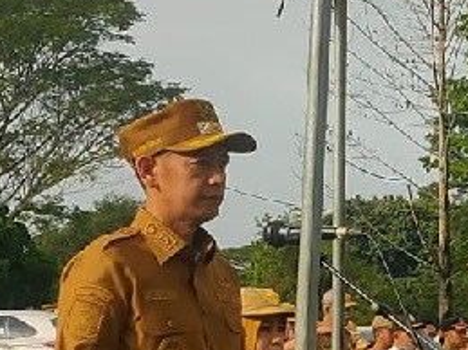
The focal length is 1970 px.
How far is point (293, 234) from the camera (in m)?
4.379
